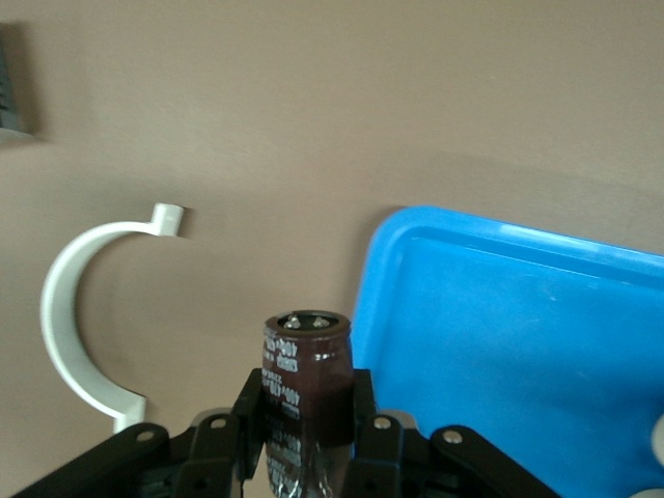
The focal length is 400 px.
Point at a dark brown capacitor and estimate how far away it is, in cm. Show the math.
Location: (307, 362)
Opposite edges: (268, 404), (352, 404)
Size in the image = 352 - 268 = 84 px
Actual size ≈ 2.8 cm
Depth = focal length · actual size / size in the image = 400 · 2.8 / 84 = 13.3 cm
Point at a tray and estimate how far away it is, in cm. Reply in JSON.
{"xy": [520, 334], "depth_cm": 30.2}
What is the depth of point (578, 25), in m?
0.274
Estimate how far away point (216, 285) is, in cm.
33.0
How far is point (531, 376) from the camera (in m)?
0.304
